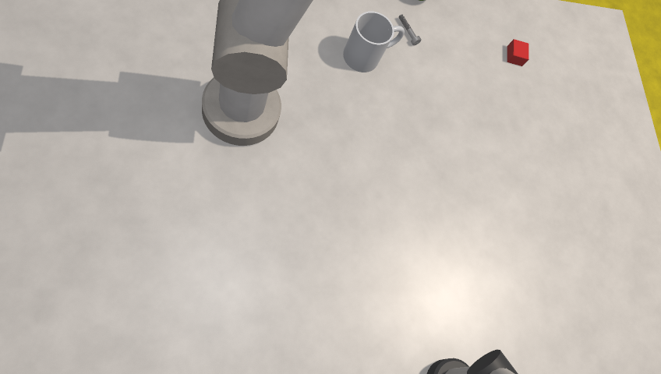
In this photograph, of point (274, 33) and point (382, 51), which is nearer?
point (274, 33)

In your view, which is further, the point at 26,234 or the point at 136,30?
the point at 136,30

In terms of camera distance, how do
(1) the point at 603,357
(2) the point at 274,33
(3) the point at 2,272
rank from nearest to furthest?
(2) the point at 274,33, (3) the point at 2,272, (1) the point at 603,357

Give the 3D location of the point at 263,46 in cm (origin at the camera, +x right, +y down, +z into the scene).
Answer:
(-8.2, -17.3, 64.9)

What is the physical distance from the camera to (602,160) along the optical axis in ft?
3.364

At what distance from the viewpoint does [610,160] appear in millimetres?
1030

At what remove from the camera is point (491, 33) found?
1.076m

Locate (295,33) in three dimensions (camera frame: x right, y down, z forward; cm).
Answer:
(-6.5, -27.9, 96.3)

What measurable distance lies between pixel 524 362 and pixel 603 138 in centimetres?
48.7

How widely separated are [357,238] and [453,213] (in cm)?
18.1

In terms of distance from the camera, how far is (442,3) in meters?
1.074

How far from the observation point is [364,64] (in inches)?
37.15

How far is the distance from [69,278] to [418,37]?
28.41 inches

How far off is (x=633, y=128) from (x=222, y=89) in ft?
2.714

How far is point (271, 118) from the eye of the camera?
85.1cm

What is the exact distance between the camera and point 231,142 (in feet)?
2.775

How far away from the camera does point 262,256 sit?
2.636 feet

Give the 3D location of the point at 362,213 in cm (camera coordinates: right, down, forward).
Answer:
(5.2, 4.3, 86.8)

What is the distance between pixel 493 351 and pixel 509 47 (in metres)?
0.642

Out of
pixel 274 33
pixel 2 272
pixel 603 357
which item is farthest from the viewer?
pixel 603 357

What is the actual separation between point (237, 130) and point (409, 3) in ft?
1.535

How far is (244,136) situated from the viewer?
0.831 metres

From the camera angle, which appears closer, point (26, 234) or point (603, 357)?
point (26, 234)
